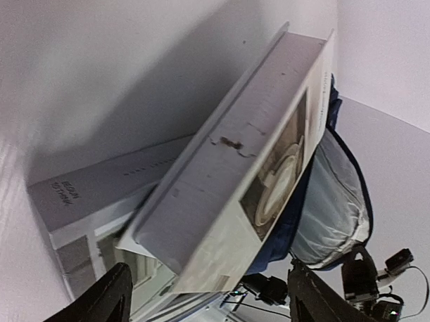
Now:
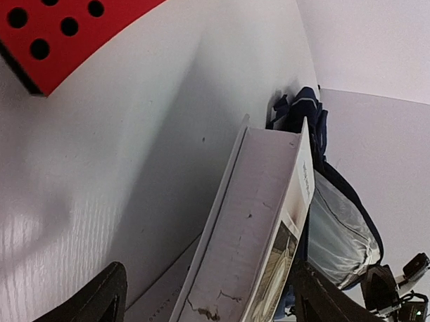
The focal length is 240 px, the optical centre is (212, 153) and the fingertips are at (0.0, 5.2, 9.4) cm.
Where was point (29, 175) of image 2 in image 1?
out of view
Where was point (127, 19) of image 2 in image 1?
out of view
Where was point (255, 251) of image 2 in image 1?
[284, 97]
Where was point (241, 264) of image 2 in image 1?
[271, 104]
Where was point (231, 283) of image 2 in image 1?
[260, 117]
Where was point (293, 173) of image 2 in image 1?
[319, 58]
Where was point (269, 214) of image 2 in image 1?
[298, 77]
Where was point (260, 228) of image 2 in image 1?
[290, 84]
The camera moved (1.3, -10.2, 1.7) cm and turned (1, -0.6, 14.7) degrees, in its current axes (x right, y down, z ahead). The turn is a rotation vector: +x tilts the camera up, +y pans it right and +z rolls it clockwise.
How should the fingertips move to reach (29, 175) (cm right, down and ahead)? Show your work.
In image 1: out of view, so can't triangulate
Depth by eye ~ 8.5 cm
Right of the camera ~ -8.1 cm
Down from the camera ~ 1.0 cm
Offset = (right, down, depth) - fingertips = (-8.1, 1.0, 8.5) - (0.0, 5.2, 9.4) = (-8.1, -4.2, -0.9) cm
Is that point where the fingertips would close? no
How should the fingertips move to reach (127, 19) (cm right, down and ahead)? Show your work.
In image 1: out of view, so can't triangulate
Depth by eye ~ 9.6 cm
Right of the camera ~ -4.0 cm
Down from the camera ~ -6.3 cm
Offset = (right, down, depth) - fingertips = (-4.0, -6.3, 9.6) - (0.0, 5.2, 9.4) = (-4.0, -11.5, 0.2) cm
Is that point where the fingertips would close? no
